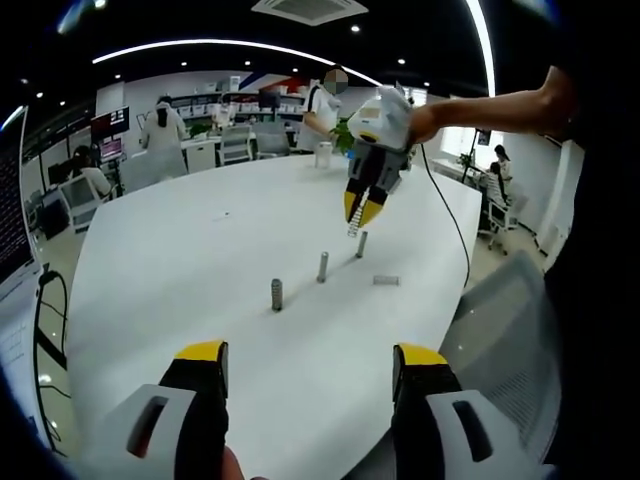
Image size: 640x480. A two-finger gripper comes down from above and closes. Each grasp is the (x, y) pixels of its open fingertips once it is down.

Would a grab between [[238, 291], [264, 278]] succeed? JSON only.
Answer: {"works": false, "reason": "misses"}

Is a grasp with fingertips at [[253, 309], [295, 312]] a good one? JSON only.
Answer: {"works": false, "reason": "misses"}

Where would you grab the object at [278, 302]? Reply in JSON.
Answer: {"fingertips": [[262, 305], [291, 289]]}

